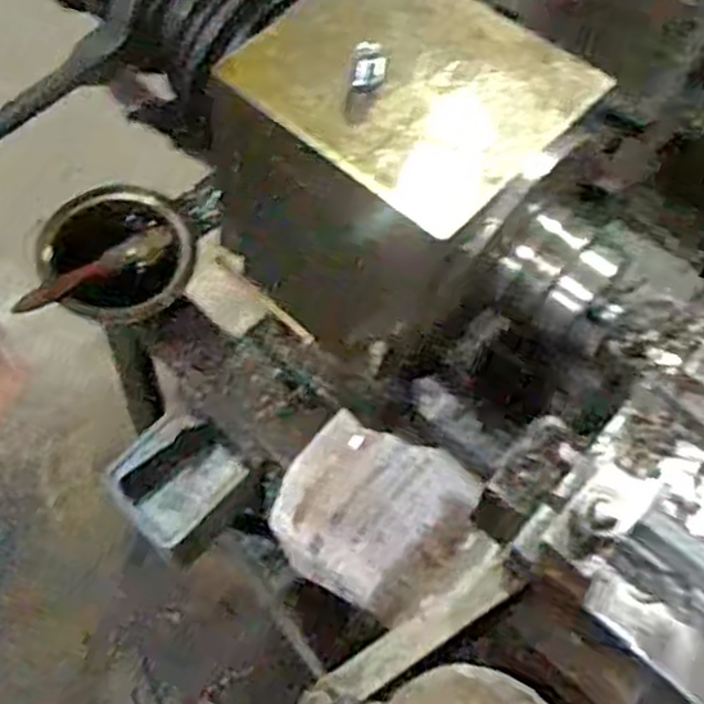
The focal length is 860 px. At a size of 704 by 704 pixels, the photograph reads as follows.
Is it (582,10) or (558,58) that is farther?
(582,10)

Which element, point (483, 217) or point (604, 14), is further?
point (604, 14)

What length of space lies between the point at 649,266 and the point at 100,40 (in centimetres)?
71.4

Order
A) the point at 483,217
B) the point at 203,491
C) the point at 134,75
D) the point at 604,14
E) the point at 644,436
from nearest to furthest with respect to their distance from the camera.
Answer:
the point at 483,217, the point at 644,436, the point at 134,75, the point at 604,14, the point at 203,491

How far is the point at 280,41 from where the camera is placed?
495 millimetres

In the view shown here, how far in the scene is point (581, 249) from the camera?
500 mm

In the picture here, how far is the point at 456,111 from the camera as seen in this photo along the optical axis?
0.482 meters

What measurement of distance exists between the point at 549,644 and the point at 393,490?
0.642 feet

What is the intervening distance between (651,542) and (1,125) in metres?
0.473

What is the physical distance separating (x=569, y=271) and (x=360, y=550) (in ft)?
0.936

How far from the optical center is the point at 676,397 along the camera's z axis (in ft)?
1.692

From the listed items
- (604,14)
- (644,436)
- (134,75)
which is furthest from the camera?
(604,14)

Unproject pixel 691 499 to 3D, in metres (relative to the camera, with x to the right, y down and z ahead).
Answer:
(0.173, 0.072, 0.500)

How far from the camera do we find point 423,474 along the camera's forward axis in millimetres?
667

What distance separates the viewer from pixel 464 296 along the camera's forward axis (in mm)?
611

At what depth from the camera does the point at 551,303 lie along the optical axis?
0.502 meters

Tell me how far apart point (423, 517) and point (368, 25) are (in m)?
0.352

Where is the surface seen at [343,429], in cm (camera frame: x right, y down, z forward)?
(-1.0, 5.7, 68.8)

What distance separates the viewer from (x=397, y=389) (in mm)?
617

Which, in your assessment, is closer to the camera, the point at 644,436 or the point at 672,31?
the point at 644,436

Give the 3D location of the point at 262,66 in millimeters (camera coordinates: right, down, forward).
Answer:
(-52, -167, 482)

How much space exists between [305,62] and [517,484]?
282 millimetres

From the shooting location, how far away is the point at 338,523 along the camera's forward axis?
688mm
